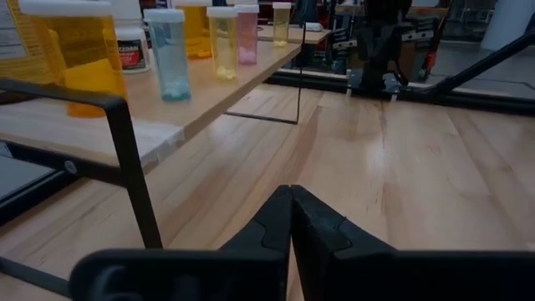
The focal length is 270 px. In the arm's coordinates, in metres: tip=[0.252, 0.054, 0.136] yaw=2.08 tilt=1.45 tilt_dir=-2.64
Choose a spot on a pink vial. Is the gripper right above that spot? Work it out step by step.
Pink vial: pixel (247, 33)
Spot straight below the gripper: below the image
Error right in the image ≈ -0.037 m
Error up in the image ≈ 0.239 m
Image right, in the arm's axes = (cos(yaw), sin(yaw)) = (cos(2.08), sin(2.08)) = (-0.487, 0.873)
Image up, in the arm's axes = (-sin(yaw), cos(yaw)) = (-0.873, -0.487)
Move = error right × image right + error up × image up = -0.037 × (-0.487, 0.873) + 0.239 × (-0.873, -0.487) = (-0.191, -0.149) m
Goal = tip + move = (0.252, 0.054) + (-0.191, -0.149) = (0.061, -0.095) m
Distance to move = √((-0.191)² + (-0.149)²) = 0.242 m
Lined up (within 0.02 m)? 0.242 ≥ 0.02, so no
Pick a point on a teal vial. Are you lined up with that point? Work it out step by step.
Teal vial: pixel (170, 54)
Spot straight below the gripper: below the image
Error right in the image ≈ -0.083 m
Error up in the image ≈ 0.115 m
Image right, in the arm's axes = (cos(yaw), sin(yaw)) = (cos(2.08), sin(2.08)) = (-0.487, 0.873)
Image up, in the arm's axes = (-sin(yaw), cos(yaw)) = (-0.873, -0.487)
Move = error right × image right + error up × image up = -0.083 × (-0.487, 0.873) + 0.115 × (-0.873, -0.487) = (-0.060, -0.128) m
Goal = tip + move = (0.252, 0.054) + (-0.060, -0.128) = (0.192, -0.074) m
Distance to move = √((-0.060)² + (-0.128)²) = 0.141 m
Lined up (within 0.02 m)? 0.141 ≥ 0.02, so no
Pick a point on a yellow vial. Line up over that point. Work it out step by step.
Yellow vial: pixel (222, 42)
Spot straight below the gripper: below the image
Error right in the image ≈ -0.053 m
Error up in the image ≈ 0.168 m
Image right, in the arm's axes = (cos(yaw), sin(yaw)) = (cos(2.08), sin(2.08)) = (-0.487, 0.873)
Image up, in the arm's axes = (-sin(yaw), cos(yaw)) = (-0.873, -0.487)
Move = error right × image right + error up × image up = -0.053 × (-0.487, 0.873) + 0.168 × (-0.873, -0.487) = (-0.121, -0.128) m
Goal = tip + move = (0.252, 0.054) + (-0.121, -0.128) = (0.131, -0.074) m
Distance to move = √((-0.121)² + (-0.128)²) = 0.176 m
Lined up to begin with (within 0.02 m)? 0.176 ≥ 0.02, so no
